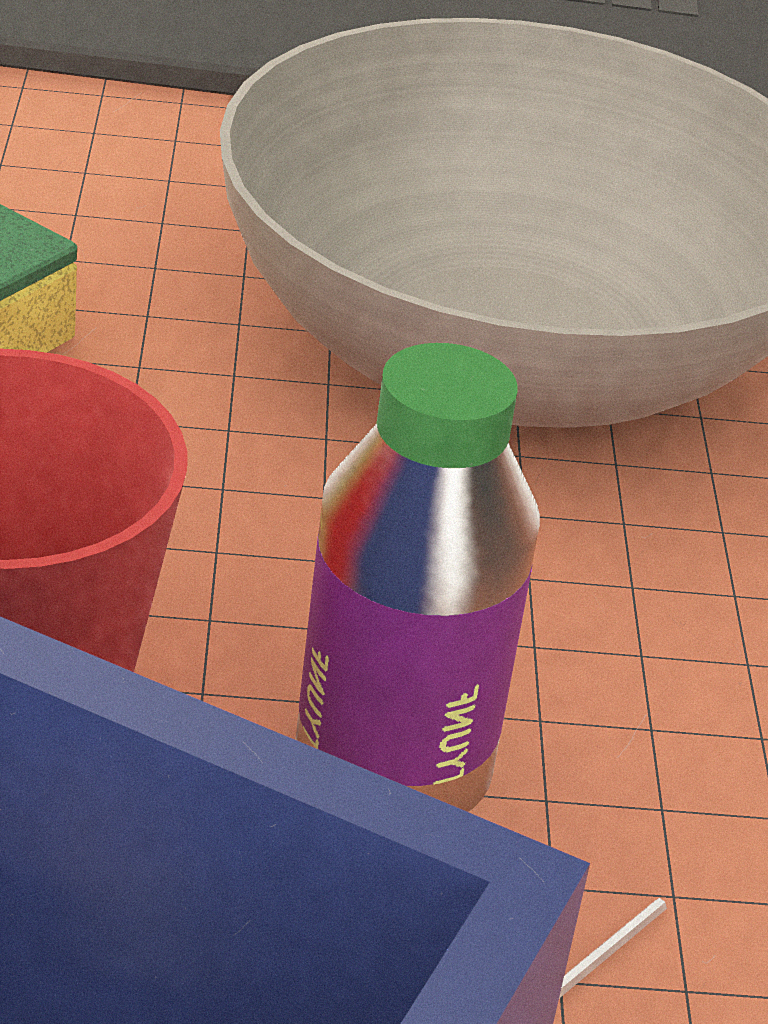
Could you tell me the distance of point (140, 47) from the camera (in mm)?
836

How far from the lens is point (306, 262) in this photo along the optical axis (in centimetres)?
62.9

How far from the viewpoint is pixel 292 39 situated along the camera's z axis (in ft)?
2.804

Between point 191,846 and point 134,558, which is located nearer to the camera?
point 191,846

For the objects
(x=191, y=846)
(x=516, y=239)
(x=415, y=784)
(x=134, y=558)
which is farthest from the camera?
(x=516, y=239)

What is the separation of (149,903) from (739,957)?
0.171 m

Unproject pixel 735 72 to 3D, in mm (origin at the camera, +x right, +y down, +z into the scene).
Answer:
(136, -170, 873)

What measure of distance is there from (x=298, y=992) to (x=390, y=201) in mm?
396

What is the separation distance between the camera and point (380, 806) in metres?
0.383

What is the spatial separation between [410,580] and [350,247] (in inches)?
10.24

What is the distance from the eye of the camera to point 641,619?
2.035ft

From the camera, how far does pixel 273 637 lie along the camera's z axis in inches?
23.55

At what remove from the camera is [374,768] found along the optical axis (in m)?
0.535

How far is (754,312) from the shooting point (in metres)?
0.628

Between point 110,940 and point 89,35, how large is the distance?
491 millimetres

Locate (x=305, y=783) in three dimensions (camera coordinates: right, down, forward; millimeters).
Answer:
(-13, 46, 385)

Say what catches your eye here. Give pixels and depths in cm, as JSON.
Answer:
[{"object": "bottle", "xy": [422, 579], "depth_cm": 49.9}]

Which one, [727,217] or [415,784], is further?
[727,217]
